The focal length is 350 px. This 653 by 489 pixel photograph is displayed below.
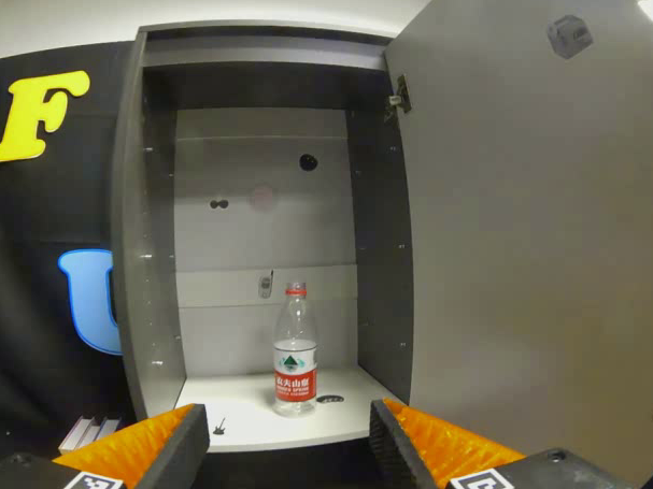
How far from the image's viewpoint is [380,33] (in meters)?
0.440

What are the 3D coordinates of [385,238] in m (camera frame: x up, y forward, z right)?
(0.011, 0.532, 0.093)

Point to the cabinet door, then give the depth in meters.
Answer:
(569,218), 0.212 meters

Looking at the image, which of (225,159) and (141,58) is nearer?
(141,58)

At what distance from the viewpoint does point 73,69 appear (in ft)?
2.220

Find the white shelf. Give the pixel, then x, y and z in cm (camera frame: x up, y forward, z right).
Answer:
(246, 417), at (-29.4, 44.2, -11.1)

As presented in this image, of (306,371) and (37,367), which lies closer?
(306,371)

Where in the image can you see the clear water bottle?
(295, 349)

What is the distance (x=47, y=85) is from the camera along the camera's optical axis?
64.1 cm

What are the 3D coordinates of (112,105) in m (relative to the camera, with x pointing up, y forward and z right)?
(0.423, 0.710, -0.553)

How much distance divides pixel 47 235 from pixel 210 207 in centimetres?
45.1

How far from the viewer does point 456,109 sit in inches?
12.86

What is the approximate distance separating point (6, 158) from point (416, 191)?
0.985m

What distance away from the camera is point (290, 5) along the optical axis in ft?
3.020

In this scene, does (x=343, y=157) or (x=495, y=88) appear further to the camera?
(x=343, y=157)

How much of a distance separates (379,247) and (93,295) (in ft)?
2.113

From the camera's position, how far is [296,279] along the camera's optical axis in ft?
2.140

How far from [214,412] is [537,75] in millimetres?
617

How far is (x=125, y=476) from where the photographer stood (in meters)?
0.070

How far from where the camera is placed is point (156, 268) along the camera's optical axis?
45.6 centimetres
